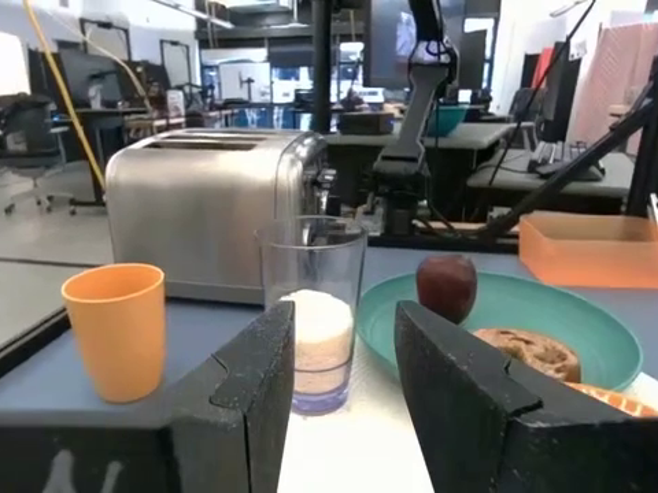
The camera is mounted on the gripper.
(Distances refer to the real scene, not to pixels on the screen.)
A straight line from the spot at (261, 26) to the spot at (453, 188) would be 452.0 centimeters long.
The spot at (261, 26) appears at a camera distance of 482.4 centimeters.
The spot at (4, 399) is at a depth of 38.1 centimeters.
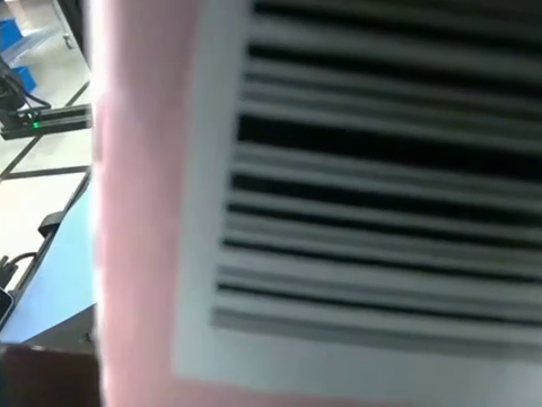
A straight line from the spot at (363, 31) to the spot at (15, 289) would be 48.4 centimeters long.
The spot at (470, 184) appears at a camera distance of 4.9 centimeters.
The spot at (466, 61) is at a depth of 4.6 centimeters.
